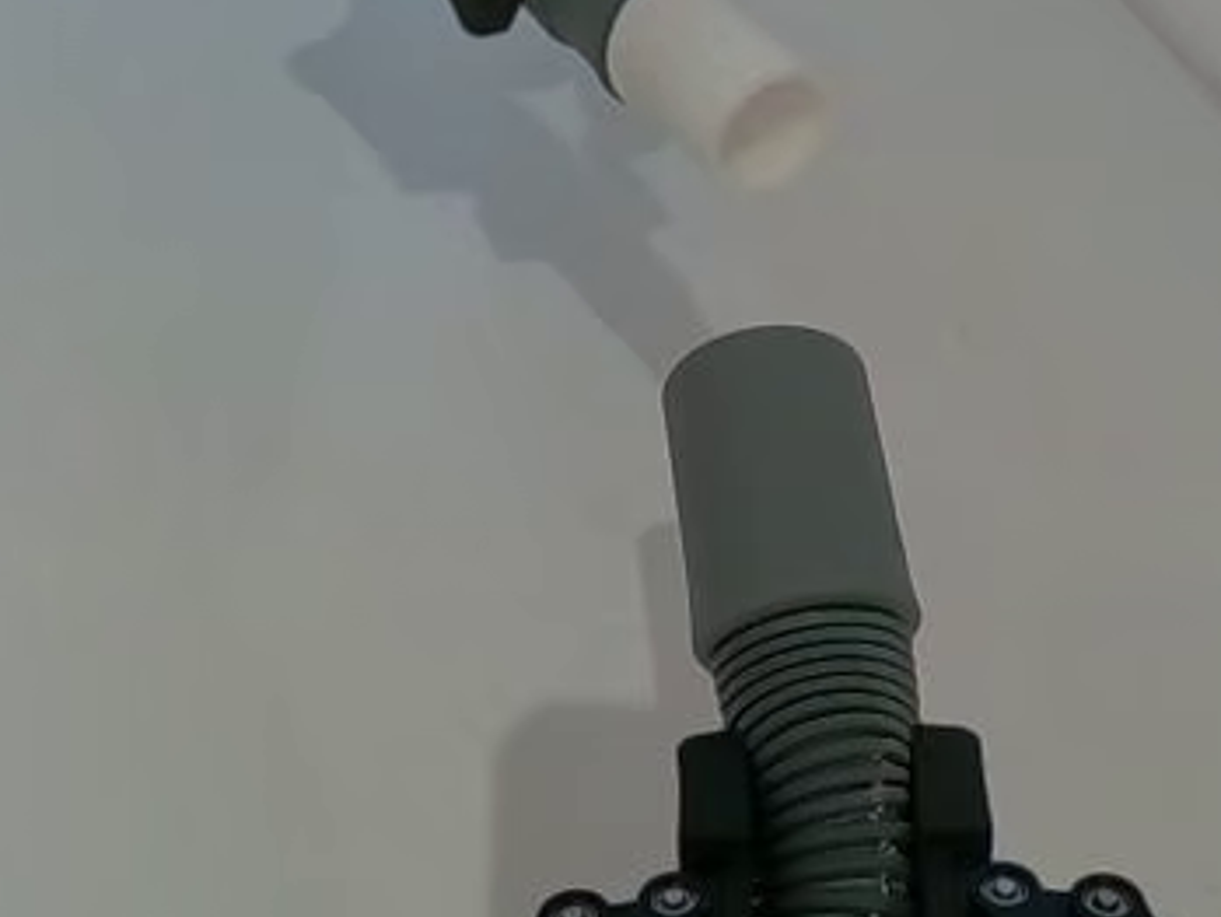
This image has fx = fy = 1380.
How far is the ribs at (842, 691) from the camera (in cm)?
16.9
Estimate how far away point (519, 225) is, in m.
0.350
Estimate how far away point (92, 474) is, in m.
0.277
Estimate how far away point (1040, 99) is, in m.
0.484
